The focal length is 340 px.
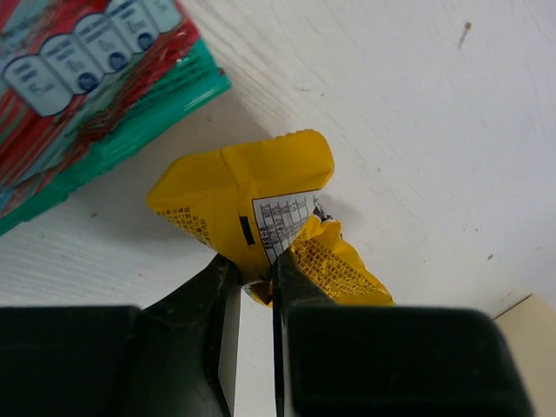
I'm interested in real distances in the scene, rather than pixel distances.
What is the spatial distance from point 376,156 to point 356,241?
53 mm

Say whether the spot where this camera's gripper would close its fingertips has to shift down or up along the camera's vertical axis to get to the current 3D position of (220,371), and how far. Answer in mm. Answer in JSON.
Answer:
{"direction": "down", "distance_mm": 19}

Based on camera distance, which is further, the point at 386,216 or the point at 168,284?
the point at 386,216

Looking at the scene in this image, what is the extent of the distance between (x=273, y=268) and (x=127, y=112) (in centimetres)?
6.4

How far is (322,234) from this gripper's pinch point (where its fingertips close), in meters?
0.029

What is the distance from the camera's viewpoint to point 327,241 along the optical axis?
15.1 cm

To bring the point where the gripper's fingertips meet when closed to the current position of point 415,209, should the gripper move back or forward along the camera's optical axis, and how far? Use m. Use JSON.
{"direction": "forward", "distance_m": 0.048}

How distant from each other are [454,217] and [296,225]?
0.158 metres

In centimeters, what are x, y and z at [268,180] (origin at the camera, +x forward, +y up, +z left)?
(9.5, 0.9, 0.1)

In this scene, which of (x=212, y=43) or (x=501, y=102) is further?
(x=501, y=102)

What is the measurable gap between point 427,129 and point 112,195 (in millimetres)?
143

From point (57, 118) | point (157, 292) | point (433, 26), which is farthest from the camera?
point (157, 292)

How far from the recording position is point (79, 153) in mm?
93

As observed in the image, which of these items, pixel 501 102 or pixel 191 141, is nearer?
pixel 191 141

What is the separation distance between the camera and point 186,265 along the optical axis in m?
0.152

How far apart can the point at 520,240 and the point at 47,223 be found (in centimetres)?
32.9

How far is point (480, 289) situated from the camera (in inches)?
12.10

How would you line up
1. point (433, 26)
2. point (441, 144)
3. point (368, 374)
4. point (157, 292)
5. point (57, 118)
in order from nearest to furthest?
point (368, 374) → point (57, 118) → point (433, 26) → point (157, 292) → point (441, 144)

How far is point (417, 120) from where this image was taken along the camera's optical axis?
0.158 m

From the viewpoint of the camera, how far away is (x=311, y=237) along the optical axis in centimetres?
14.8

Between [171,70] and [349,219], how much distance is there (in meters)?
0.118

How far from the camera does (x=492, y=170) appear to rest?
20.6 cm

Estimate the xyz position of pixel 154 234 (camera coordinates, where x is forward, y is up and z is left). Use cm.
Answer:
(13.6, -0.9, 4.7)

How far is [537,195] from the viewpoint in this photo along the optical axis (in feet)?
0.813

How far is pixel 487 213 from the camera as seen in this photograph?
0.766 feet

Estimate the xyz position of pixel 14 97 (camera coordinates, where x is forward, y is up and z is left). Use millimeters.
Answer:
(71, 24, 54)

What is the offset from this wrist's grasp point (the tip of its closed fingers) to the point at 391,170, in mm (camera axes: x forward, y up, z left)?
(21, 37, -65)
